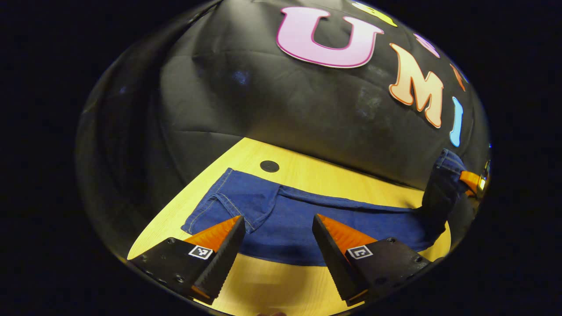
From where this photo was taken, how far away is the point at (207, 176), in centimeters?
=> 29.3 cm
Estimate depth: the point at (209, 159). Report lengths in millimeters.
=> 540 mm
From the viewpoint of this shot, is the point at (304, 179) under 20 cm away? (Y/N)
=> N
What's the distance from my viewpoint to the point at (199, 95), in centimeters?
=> 39.1 cm
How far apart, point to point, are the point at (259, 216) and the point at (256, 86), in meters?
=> 0.391 m
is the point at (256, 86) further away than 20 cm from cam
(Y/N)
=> Y
